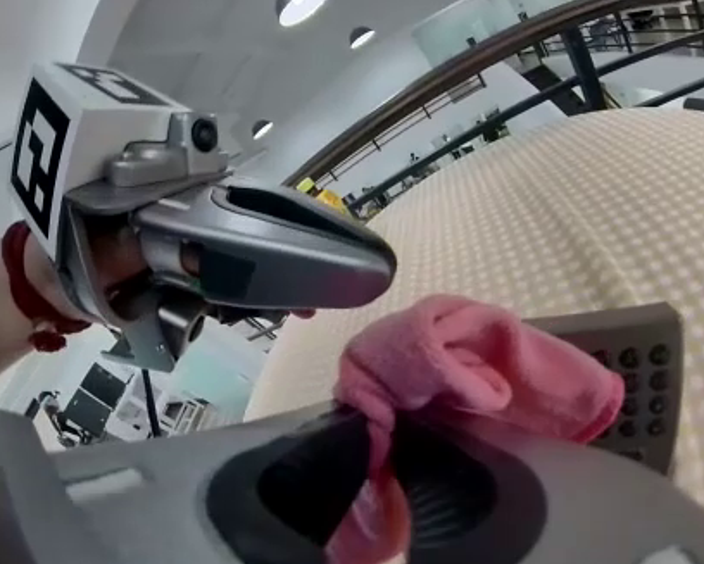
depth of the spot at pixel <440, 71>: 2.1 ft
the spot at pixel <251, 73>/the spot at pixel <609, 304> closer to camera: the spot at pixel <609, 304>
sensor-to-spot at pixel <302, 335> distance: 1.9 ft
